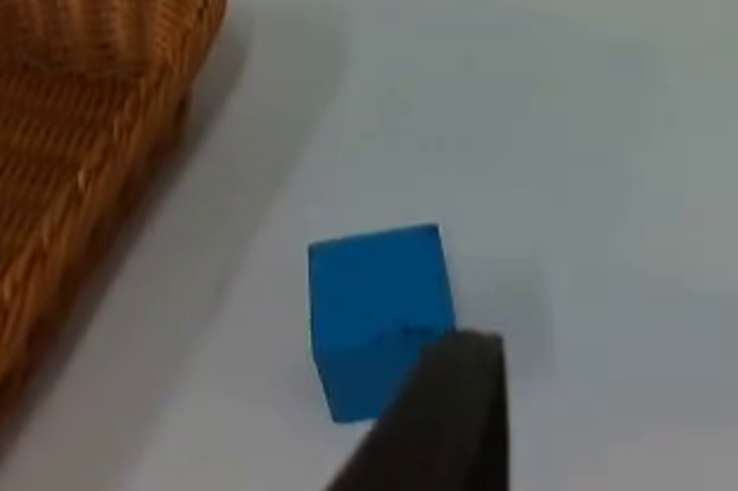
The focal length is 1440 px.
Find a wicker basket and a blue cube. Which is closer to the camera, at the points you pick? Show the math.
Wicker basket: pixel (3, 72), depth ~ 67.1 cm
Blue cube: pixel (383, 302), depth ~ 52.0 cm
Depths: 52.0 < 67.1
Closer to the camera: blue cube
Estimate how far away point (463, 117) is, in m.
0.650
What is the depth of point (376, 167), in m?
0.632
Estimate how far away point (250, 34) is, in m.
0.697
